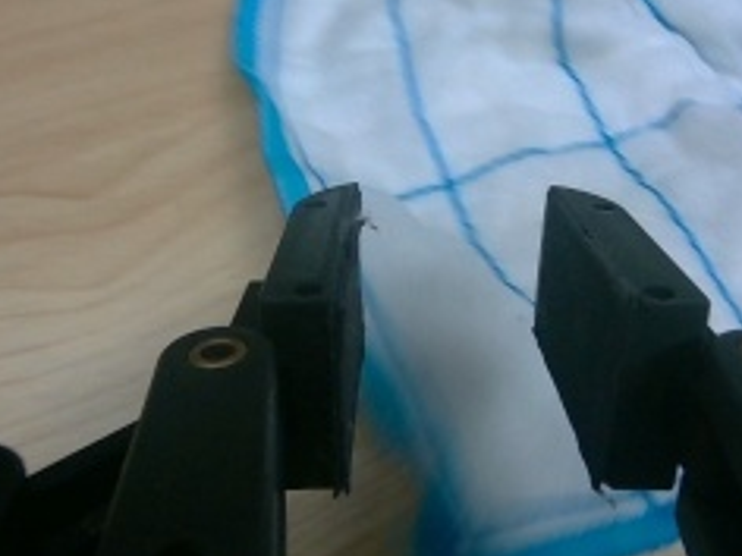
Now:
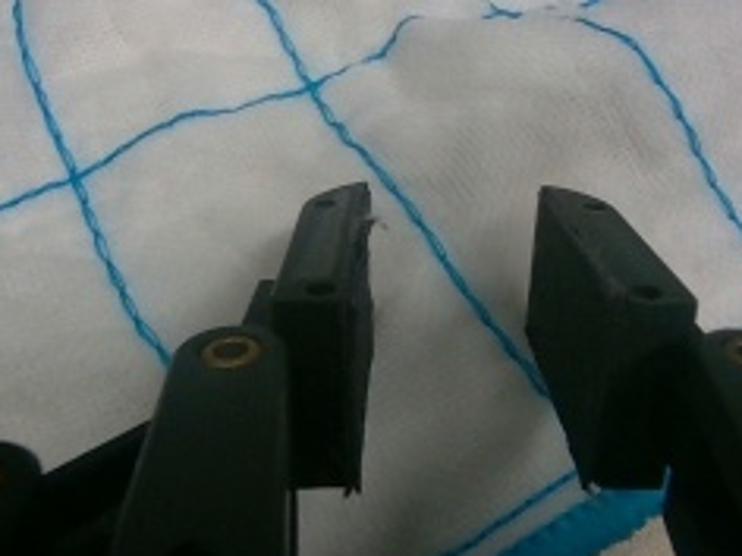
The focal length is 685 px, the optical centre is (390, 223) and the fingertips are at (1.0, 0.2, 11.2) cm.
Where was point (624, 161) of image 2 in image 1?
out of view
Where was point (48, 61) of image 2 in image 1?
[431, 101]
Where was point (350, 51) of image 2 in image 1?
[639, 120]
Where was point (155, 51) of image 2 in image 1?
[501, 103]
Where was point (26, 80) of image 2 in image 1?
[412, 112]
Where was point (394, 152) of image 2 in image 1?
[680, 196]
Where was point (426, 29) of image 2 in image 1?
[704, 111]
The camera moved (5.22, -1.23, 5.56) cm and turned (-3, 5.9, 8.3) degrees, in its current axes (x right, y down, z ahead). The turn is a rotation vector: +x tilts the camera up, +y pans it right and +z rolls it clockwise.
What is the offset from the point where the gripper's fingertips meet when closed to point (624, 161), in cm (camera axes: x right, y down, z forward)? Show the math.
Same point in image 1: out of view, so can't triangulate
Estimated depth ≈ 12.8 cm
Right of the camera = (x - centre x) × depth / focal length = (624 - 390) × 12.8 / 685 = 4.4 cm
Down from the camera = (y - centre y) × depth / focal length = (161 - 223) × 12.8 / 685 = -1.2 cm
Offset = (right, down, depth) - fingertips = (4.4, -1.2, 12.8) - (1.0, 0.2, 11.2) = (3.4, -1.4, 1.6) cm
Between the fingers? no
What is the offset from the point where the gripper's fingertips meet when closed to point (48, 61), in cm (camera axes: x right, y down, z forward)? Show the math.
Same point in image 1: (431, 101)
Lens distortion: small
Without the rotation = (431, 101) rotated by (3, -5.9, -8.3) degrees = (340, 64)
Parallax in x = 340 - 48 = 292 px
Pixels from centre = 340 - 390 = -50 px
Depth = (focal length × move right - pixels from centre × move ahead) / parallax = (685 × 5.22 - (-50) × 5.56) / 292 = (3575.7 - (-278)) / 292 = 3853.7 / 292 = 13.2 cm
Right of the camera = (x - centre x) × depth / focal length = (48 - 390) × 13.2 / 685 = -6.6 cm
Down from the camera = (y - centre y) × depth / focal length = (61 - 223) × 13.2 / 685 = -3.1 cm
Offset = (right, down, depth) - fingertips = (-6.6, -3.1, 13.2) - (1.0, 0.2, 11.2) = (-7.6, -3.3, 2.0) cm
Between the fingers? no
